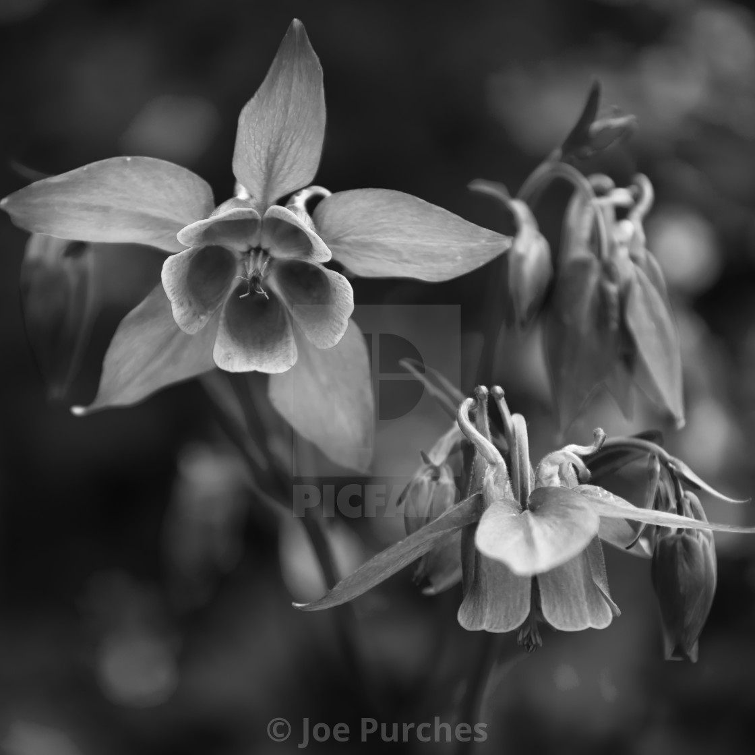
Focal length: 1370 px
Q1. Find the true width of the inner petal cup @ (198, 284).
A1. About 0.4 inches across.

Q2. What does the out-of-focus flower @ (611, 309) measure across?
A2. 0.7 inches

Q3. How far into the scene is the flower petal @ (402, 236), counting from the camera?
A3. Somewhere near 7.7 inches.

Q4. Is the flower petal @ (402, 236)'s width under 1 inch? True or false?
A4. True.

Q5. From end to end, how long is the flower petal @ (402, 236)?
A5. Around 1.1 inches, longest side.

